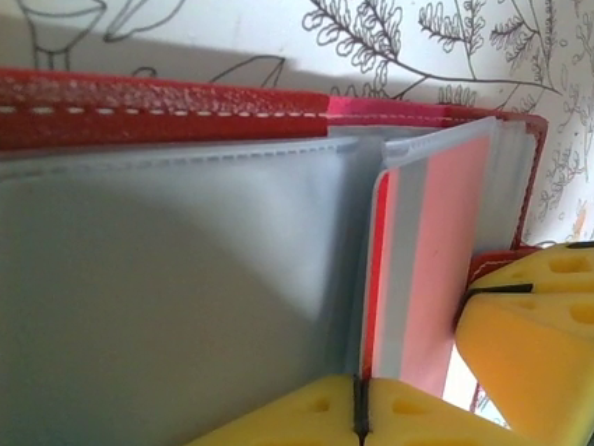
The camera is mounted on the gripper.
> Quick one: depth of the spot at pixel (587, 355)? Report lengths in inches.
It's 3.9 in away.
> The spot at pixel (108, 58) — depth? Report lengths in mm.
It's roughly 58 mm from the lens.
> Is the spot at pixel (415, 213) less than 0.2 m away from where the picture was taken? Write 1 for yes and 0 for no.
1
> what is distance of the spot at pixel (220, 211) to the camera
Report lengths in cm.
The spot at pixel (220, 211) sits about 6.9 cm away.
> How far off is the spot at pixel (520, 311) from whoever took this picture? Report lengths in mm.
I'd estimate 115 mm.
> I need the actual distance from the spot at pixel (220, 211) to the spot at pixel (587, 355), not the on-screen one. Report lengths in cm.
It's about 7.7 cm.
